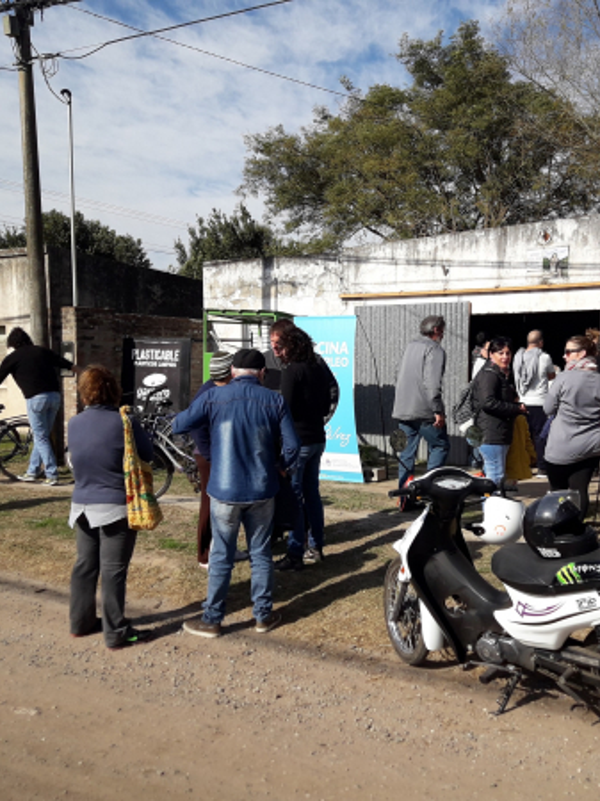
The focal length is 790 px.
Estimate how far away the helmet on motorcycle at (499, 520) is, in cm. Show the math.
Endpoints: (499, 496), (499, 544)
Actual span: about 23.6 cm
Span in the image = 544 - 496 = 48 px
Distance = focal length * actual span / span in the image = 790 * 23.6 / 48 = 388.4 cm
